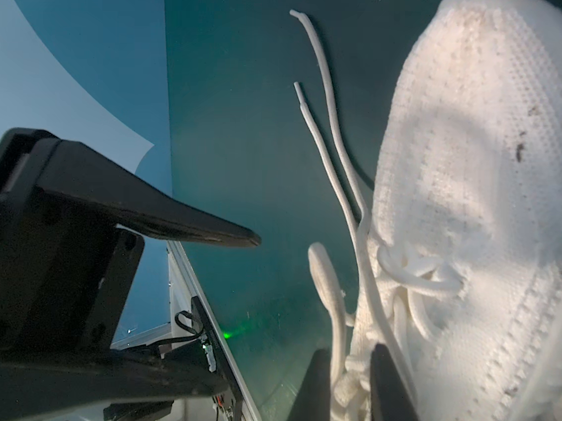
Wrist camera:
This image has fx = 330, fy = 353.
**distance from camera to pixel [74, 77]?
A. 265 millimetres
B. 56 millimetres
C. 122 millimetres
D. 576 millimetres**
D

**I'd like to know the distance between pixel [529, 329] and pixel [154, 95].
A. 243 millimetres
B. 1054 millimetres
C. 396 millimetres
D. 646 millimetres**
D

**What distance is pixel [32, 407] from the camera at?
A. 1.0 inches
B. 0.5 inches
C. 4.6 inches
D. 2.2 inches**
C

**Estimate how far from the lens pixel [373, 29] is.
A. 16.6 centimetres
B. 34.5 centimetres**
A

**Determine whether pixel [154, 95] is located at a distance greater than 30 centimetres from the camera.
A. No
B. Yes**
B

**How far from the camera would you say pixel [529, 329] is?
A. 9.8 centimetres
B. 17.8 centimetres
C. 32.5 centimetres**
A

